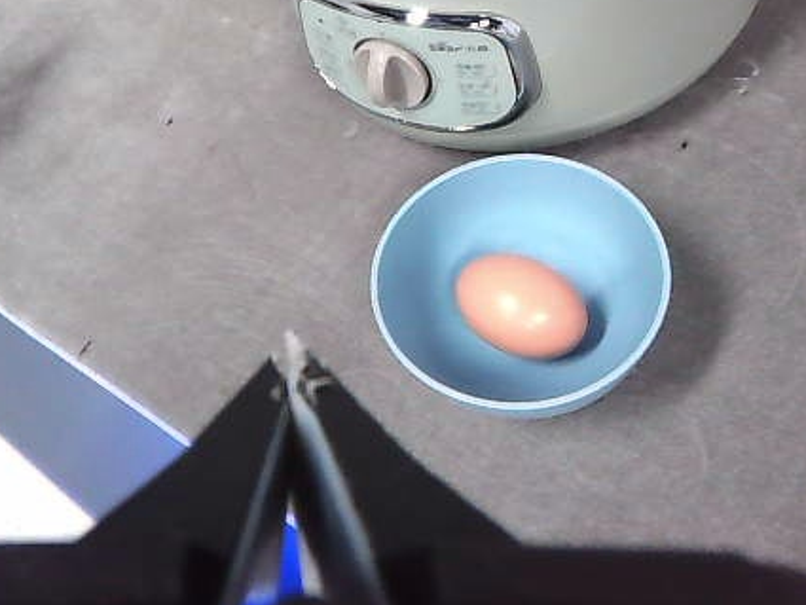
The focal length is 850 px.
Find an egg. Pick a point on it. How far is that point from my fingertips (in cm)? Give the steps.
Where the fingertips would meet: pixel (293, 376), depth ≈ 13.4 cm
Egg: pixel (512, 298), depth ≈ 36.8 cm
Forward = object depth - fingertip depth = 36.8 - 13.4 = 23.4 cm
Right of the fingertips ≈ 9.4 cm
Down from the fingertips ≈ 1.2 cm
Total distance = √(forward² + right² + down²) = √(23.4² + 9.4² + 1.2²) = 25.2 cm
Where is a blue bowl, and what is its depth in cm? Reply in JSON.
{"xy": [558, 213], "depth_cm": 39.6}
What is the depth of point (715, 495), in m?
0.339
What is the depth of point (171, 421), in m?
0.429
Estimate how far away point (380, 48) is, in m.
0.385
